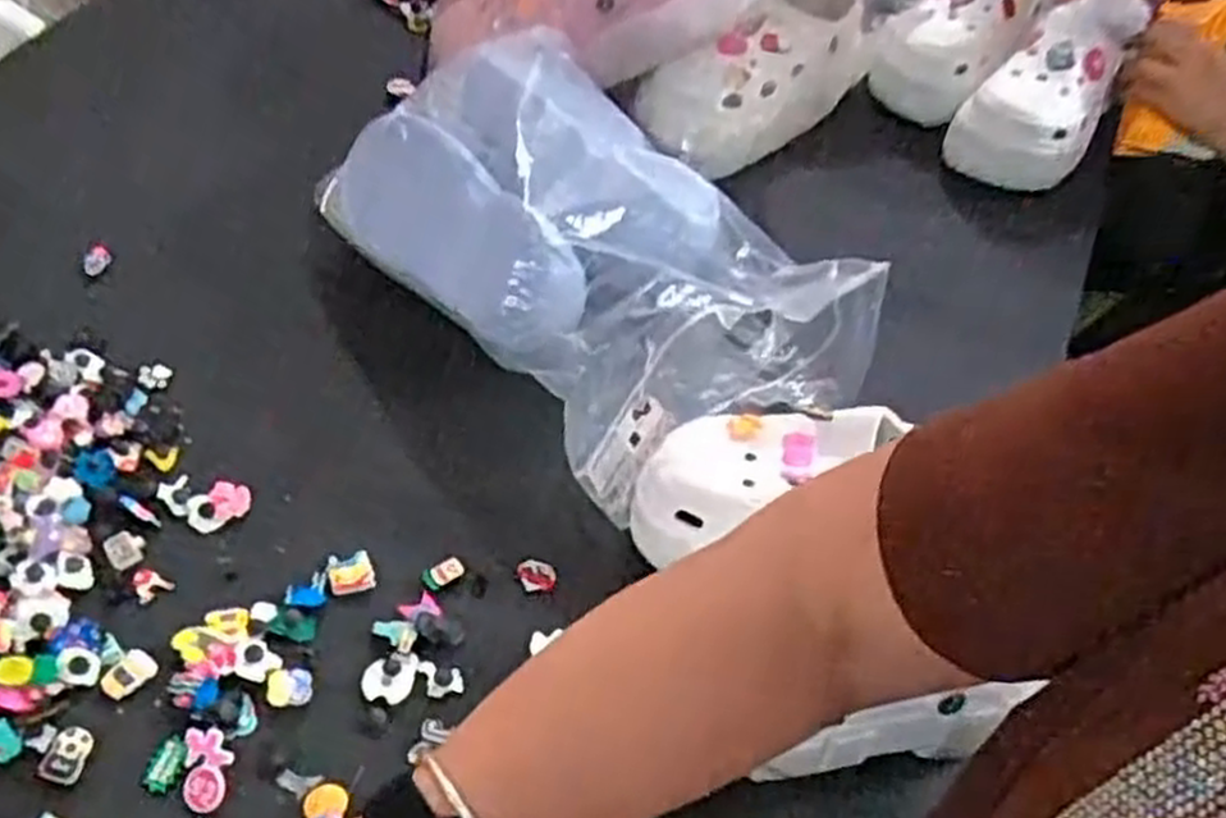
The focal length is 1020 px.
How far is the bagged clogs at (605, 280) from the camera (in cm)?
78.2
